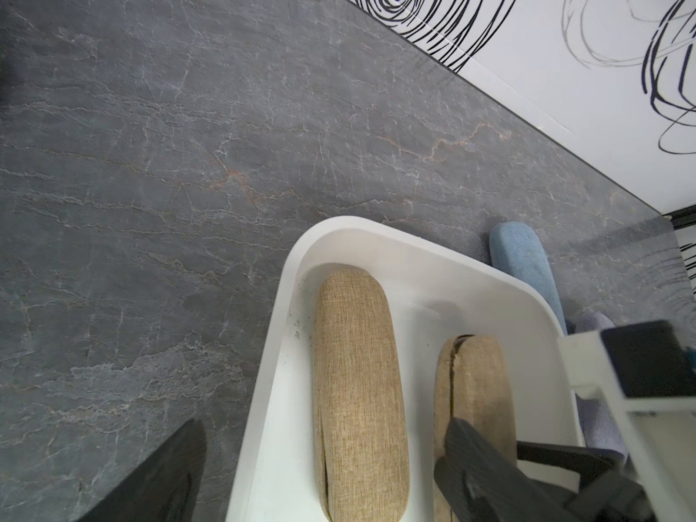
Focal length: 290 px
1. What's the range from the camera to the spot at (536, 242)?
35.0 cm
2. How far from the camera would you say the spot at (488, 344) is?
21.0 cm
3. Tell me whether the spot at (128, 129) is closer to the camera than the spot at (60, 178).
No
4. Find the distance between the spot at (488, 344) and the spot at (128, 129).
30.1 cm
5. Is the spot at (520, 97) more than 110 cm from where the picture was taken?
No
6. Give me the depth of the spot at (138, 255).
19.0 cm
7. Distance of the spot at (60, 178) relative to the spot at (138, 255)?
6.9 cm
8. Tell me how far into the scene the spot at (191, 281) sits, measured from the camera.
20.1 cm
